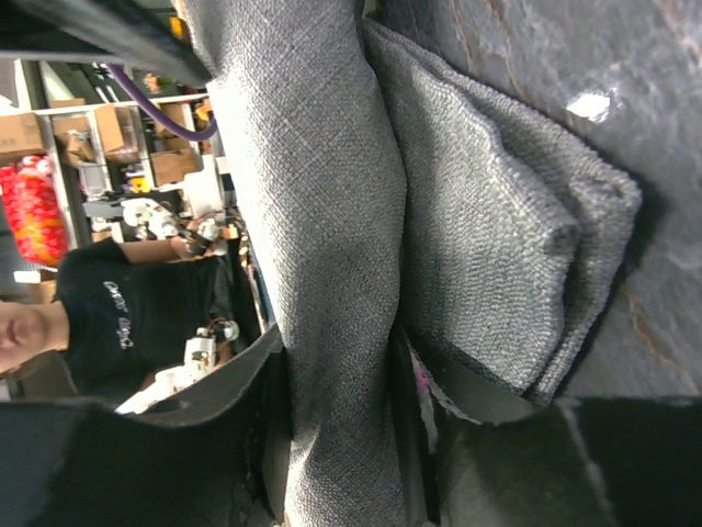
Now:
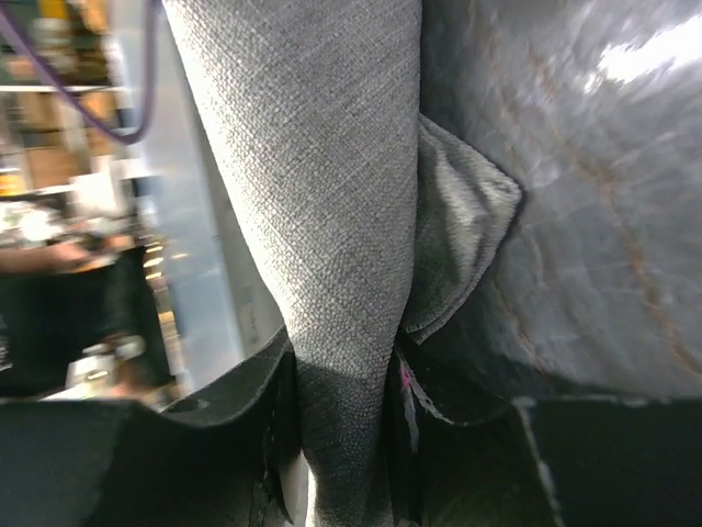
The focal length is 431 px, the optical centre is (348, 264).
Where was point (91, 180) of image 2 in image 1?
[196, 178]
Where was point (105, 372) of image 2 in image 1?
[206, 354]
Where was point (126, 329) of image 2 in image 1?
[224, 315]
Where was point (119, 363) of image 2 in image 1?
[217, 346]
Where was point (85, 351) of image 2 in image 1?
[191, 333]
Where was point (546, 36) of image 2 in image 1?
out of view
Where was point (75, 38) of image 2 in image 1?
hidden
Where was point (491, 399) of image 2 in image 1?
on the gripper
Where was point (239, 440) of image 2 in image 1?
on the gripper
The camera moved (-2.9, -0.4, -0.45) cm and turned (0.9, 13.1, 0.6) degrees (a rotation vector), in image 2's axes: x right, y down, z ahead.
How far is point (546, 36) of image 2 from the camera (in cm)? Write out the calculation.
Match in image 1: out of view, so can't triangulate
Depth by eye ≈ 8.4 cm
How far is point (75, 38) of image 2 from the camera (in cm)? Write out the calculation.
Match in image 1: hidden, so can't triangulate
Depth by eye ≈ 294.5 cm
